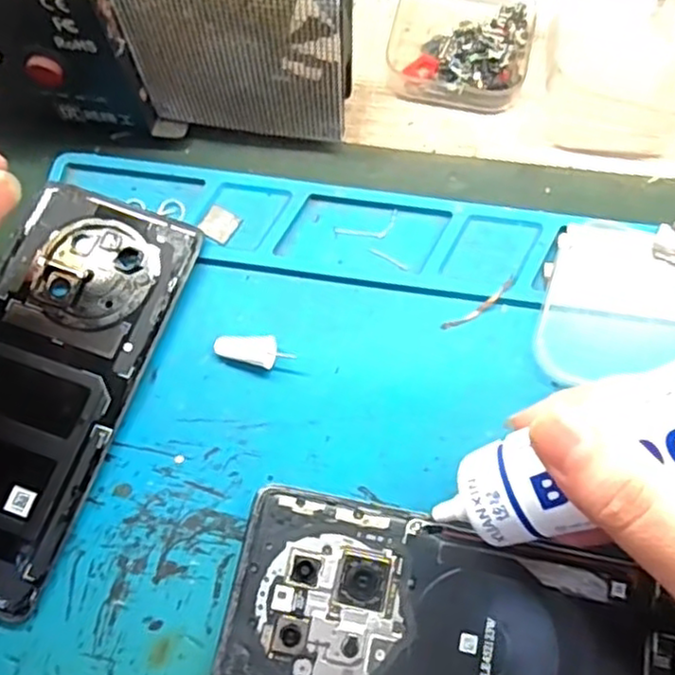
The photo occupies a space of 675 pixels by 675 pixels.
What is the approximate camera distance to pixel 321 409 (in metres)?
0.258

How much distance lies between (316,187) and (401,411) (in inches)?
3.92

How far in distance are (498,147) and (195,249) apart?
13.8 cm

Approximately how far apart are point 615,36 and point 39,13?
0.236m

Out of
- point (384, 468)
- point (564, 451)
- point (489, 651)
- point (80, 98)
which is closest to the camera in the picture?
point (564, 451)

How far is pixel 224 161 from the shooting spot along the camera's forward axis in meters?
0.299

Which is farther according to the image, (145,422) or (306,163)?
(306,163)

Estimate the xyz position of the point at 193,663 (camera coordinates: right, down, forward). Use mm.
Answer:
(-48, 109, 232)

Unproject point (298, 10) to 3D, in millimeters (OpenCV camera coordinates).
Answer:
(-12, -108, 225)

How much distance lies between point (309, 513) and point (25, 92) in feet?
0.655

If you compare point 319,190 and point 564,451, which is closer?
point 564,451

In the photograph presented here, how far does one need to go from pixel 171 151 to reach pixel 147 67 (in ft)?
0.135

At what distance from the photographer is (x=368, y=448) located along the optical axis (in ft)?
0.827

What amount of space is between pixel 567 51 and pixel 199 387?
216mm

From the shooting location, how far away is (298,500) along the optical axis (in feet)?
0.787

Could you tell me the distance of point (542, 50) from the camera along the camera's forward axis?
0.301m

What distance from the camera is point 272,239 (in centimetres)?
28.0

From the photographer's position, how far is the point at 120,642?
0.235 metres

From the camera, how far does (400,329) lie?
0.266 m

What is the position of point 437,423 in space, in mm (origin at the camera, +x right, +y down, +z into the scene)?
(38, 32, 255)

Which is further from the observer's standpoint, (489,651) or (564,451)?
(489,651)

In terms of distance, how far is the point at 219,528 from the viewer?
9.68 inches

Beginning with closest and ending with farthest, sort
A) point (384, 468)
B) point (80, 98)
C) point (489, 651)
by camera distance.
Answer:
point (489, 651), point (384, 468), point (80, 98)
